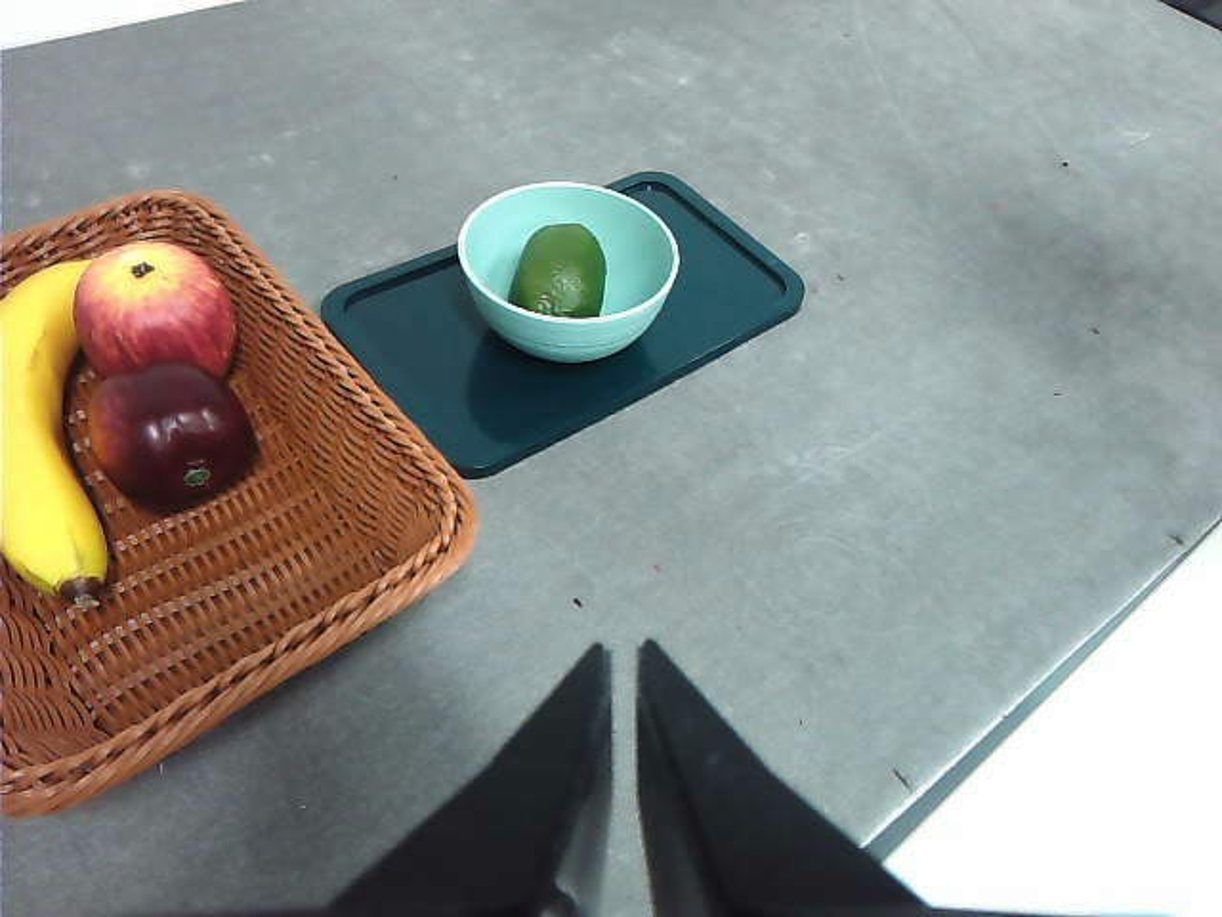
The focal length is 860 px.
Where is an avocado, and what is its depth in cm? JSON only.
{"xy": [558, 268], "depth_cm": 47.4}
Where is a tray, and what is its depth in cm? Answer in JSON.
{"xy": [726, 287], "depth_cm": 54.5}
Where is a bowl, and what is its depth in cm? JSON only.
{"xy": [640, 316], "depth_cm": 46.0}
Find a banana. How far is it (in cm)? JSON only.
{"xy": [35, 449], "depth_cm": 37.2}
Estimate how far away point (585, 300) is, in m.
0.475
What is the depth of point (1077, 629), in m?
0.417
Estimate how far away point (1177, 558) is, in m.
0.450
